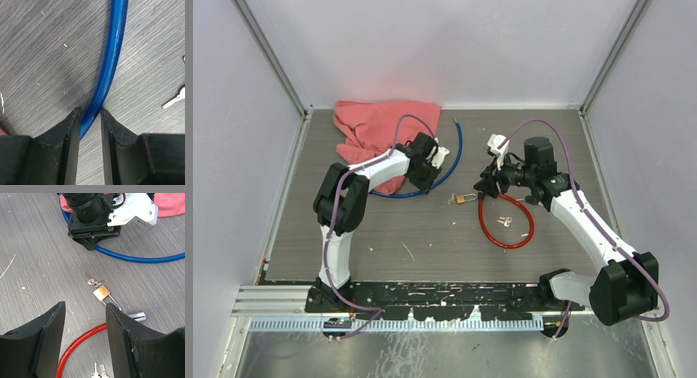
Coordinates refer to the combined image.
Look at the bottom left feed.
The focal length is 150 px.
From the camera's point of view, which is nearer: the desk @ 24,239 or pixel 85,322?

pixel 85,322

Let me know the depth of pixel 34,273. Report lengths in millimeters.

367

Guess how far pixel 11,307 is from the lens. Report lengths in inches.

13.6

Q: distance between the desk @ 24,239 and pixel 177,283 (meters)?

0.393

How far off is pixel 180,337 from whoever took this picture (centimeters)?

3.6

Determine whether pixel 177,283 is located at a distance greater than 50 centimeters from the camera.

No.

